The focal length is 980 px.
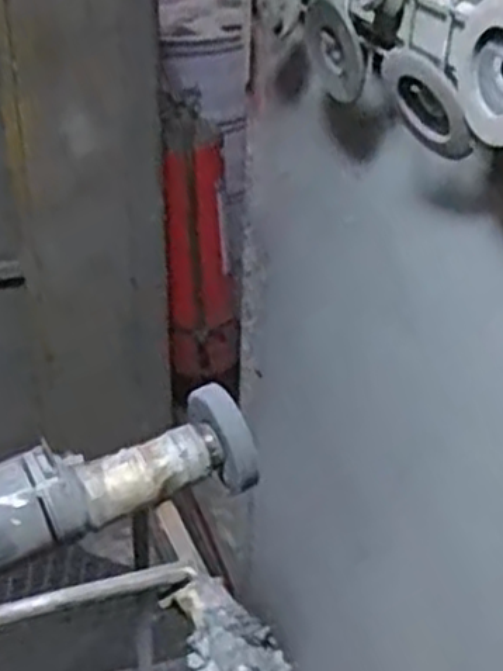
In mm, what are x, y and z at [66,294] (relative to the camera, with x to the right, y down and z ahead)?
(-326, -72, 1710)

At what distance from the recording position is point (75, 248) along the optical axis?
5.456 feet

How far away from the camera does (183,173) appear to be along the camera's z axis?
5.626 ft

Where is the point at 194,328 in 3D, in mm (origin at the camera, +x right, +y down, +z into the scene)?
(-107, -12, 1826)

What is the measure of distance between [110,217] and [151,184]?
0.089m

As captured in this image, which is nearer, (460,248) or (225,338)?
(460,248)

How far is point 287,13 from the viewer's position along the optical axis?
964 mm

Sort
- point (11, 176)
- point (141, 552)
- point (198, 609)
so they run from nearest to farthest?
point (198, 609) < point (141, 552) < point (11, 176)

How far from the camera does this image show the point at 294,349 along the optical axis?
4.133 feet

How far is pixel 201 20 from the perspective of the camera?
243.2 cm

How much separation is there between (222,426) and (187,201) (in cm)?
84.1

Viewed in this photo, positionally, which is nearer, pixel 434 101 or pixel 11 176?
pixel 434 101

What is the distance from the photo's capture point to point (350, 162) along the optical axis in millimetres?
995

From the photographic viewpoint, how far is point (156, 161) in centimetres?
166.6

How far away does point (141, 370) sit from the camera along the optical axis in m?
1.808

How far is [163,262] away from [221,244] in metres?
0.129

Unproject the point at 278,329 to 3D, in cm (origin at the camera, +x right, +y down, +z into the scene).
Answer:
(3.4, -0.6, 126.9)

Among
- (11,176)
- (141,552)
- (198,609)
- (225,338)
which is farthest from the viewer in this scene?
(225,338)

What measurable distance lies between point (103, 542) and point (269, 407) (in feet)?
1.441

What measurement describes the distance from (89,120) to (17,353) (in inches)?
18.04

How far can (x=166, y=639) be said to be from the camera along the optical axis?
5.311 ft

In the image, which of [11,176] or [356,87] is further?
[11,176]

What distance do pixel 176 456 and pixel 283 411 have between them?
1.256 ft
